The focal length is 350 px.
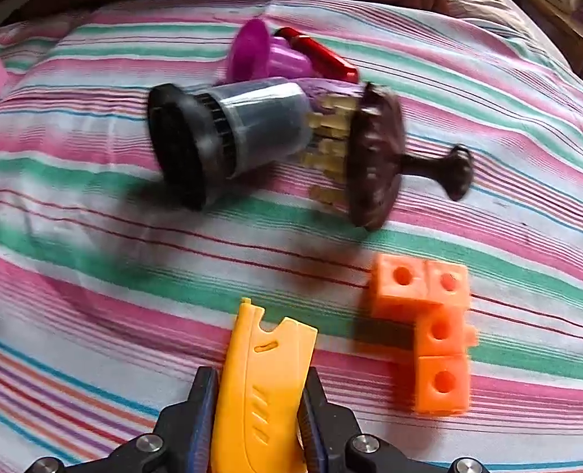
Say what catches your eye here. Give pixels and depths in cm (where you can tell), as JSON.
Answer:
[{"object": "dark ribbed cylinder toy", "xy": [235, 140], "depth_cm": 14.6}, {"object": "purple cup", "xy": [263, 53]}, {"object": "striped bed cover", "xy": [31, 321], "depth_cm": 12.7}]

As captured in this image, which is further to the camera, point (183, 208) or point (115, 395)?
point (183, 208)

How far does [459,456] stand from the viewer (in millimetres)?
115

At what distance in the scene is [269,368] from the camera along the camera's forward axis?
10.4 centimetres

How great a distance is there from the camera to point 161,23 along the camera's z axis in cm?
27.8

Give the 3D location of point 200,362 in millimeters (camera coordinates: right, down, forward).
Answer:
(-36, 50, 129)

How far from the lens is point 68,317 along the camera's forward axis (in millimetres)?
131

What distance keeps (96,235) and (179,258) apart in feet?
0.159

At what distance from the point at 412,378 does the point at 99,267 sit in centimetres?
15.1

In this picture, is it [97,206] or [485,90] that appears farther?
[485,90]

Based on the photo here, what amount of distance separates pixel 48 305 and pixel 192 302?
73mm

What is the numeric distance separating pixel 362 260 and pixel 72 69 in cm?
28.7

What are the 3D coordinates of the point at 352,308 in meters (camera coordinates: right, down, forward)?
(0.027, 0.031, 0.148)

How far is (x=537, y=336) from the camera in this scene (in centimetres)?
14.7

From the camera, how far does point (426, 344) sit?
0.407 feet

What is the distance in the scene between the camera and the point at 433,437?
0.119 m

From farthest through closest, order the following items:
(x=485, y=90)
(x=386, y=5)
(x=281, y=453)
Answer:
(x=386, y=5) → (x=485, y=90) → (x=281, y=453)

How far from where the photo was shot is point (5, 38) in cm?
28.9
